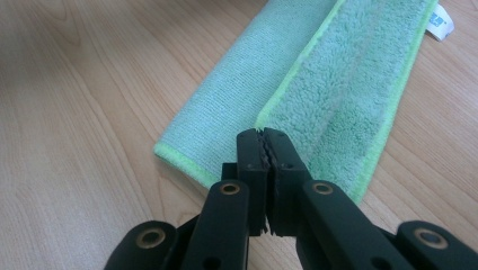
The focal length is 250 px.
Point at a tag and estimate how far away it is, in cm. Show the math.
Position in the image: (440, 20)
Edges: (431, 15), (449, 33)
Size in pixels = sqrt((449 - 431)^2 + (33 - 15)^2) = 25 px
Actual size ≈ 2.1 cm
Distance from the camera = focal length * actual size / size in pixels = 250 * 2.1 / 25 = 21.0 cm
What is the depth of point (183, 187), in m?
0.148
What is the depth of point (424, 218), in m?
0.135
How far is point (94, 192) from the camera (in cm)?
14.9
